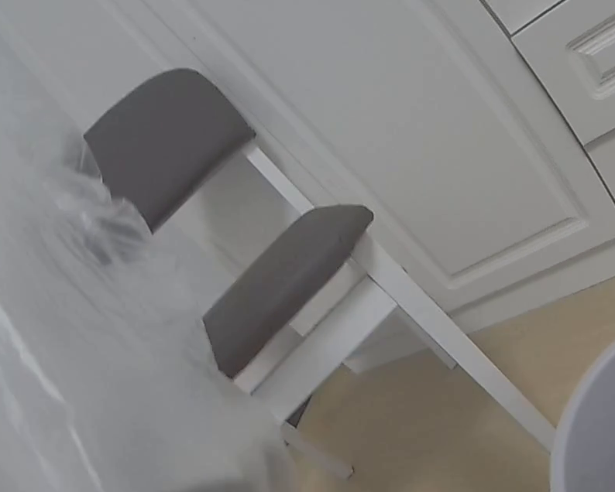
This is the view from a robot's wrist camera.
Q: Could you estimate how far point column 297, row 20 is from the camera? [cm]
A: approximately 57.0 centimetres
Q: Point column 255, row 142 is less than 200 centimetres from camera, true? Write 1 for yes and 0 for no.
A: 1
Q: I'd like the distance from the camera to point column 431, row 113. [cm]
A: approximately 56.0 centimetres
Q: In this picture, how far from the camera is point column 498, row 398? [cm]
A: approximately 37.1 centimetres
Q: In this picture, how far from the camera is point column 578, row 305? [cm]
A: approximately 59.4 centimetres
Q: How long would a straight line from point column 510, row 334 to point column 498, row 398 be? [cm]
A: approximately 37.2 centimetres
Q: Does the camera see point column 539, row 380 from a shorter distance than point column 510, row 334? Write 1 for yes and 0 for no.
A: 1
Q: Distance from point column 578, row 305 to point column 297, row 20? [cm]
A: approximately 66.4 centimetres
